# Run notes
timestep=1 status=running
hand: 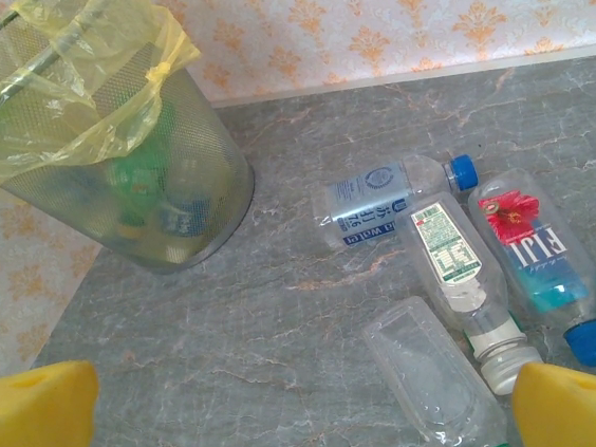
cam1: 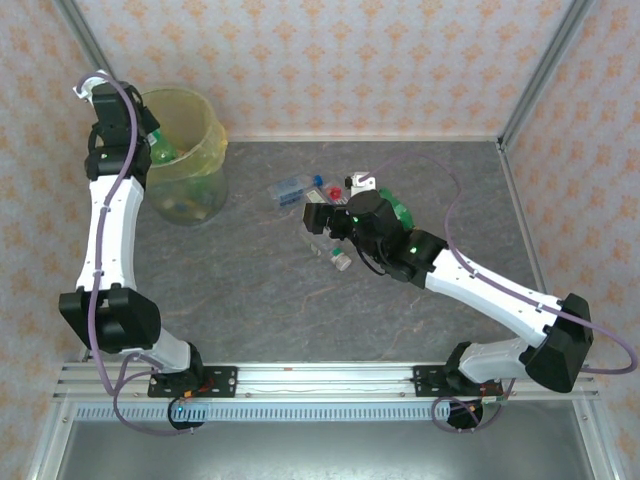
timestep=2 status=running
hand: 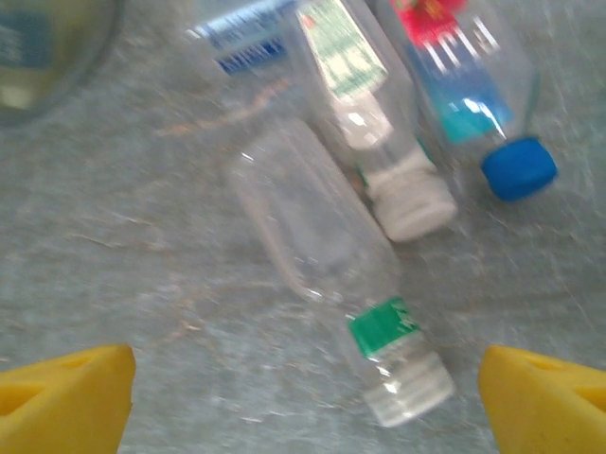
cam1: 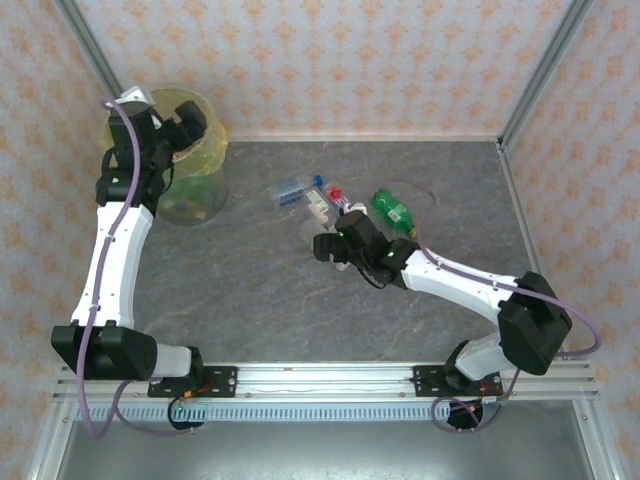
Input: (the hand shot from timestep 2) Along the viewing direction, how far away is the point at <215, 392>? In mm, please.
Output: The depth is 232 mm.
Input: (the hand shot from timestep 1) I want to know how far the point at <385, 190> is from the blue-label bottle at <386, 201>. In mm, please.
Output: Somewhere around 11 mm.
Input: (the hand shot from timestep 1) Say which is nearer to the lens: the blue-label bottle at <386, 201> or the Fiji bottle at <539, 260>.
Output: The Fiji bottle is nearer.
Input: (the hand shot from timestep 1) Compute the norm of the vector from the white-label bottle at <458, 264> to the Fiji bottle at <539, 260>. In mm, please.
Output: Approximately 56 mm.
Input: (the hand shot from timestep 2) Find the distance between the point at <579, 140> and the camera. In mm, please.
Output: The point at <579, 140> sits about 215 mm away.
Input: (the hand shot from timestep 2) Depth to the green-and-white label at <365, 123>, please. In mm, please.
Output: The camera is 201 mm from the green-and-white label at <365, 123>.
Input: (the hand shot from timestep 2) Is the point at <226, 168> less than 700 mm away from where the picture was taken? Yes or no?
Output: yes
